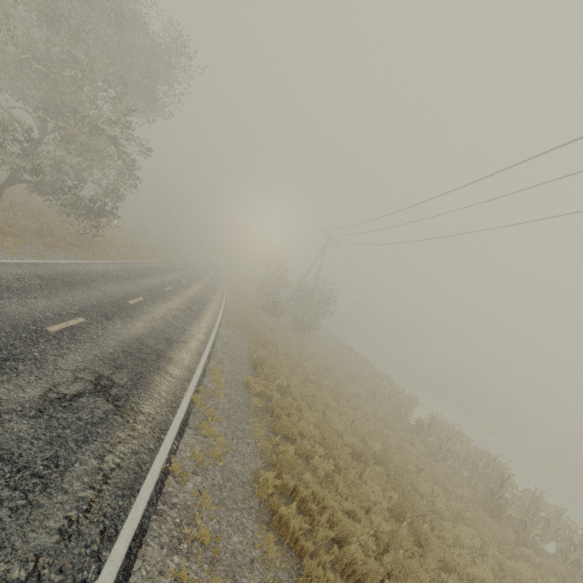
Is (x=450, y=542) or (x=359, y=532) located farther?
(x=450, y=542)

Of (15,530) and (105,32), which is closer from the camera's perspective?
(15,530)

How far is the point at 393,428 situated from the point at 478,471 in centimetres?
404

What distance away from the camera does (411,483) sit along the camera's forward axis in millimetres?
10031

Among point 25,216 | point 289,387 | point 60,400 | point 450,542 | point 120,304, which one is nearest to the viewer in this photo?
point 60,400

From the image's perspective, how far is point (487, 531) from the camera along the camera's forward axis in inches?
369

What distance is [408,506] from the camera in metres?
8.24

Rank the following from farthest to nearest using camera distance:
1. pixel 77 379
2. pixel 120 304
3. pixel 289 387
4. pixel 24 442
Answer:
pixel 289 387 → pixel 120 304 → pixel 77 379 → pixel 24 442

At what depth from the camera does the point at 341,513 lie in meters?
6.44

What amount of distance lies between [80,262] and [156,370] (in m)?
9.50

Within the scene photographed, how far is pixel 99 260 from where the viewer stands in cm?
1709

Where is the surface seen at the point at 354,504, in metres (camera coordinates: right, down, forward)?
(1.56, 5.25, 7.20)

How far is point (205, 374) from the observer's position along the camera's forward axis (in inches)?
385

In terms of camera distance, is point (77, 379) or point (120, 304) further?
point (120, 304)

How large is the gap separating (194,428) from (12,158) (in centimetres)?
1502

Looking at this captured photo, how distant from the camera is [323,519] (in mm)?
5848

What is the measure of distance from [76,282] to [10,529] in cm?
977

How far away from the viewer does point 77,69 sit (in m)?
14.6

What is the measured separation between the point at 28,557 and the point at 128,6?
21267mm

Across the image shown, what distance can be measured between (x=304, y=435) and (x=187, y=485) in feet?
16.5
